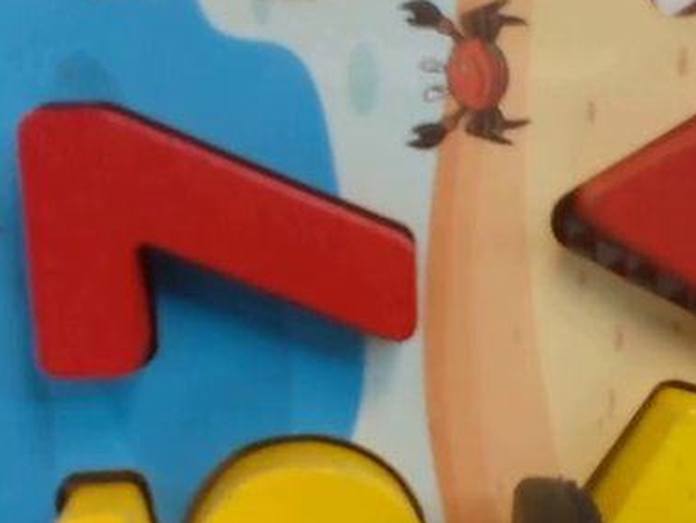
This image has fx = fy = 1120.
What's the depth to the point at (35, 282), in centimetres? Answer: 11.2 cm.
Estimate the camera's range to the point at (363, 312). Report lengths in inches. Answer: 4.5 in.
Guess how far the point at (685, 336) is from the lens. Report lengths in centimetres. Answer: 11.9 cm.
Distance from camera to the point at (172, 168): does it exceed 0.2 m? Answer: No.
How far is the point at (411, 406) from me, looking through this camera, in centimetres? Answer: 11.9 cm.
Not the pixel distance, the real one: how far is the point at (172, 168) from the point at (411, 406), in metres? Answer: 0.035 m.
